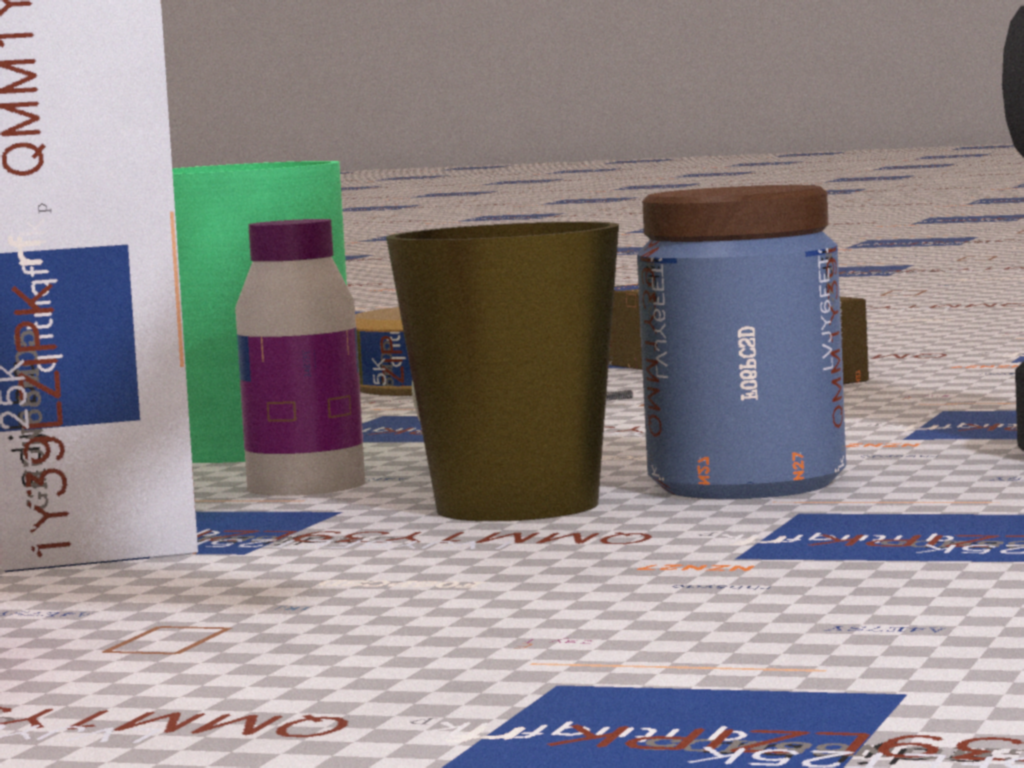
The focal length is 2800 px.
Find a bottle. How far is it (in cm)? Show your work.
Pixel: (298, 364)
Opposite edges: (289, 220), (306, 494)
Size in the image = √((306 - 289)² + (494 - 220)²) = 275 px
Real size ≈ 9.8 cm
Distance from the camera = focal length · real size / size in the image = 2800 · 9.8 / 275 = 99.8 cm
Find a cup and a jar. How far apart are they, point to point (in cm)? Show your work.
Cup: pixel (509, 362), depth ≈ 90.5 cm
Jar: pixel (741, 342), depth ≈ 92.5 cm
Offset across the image ≈ 7.7 cm
Depth offset = 92.5 - 90.5 = 2.0 cm
Distance = √(offset across the image² + depth offset²) = √(7.7² + 2.0²) = 8.0 cm
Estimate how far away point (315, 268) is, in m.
0.999
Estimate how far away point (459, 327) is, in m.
0.906
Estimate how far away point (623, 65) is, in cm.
400.7
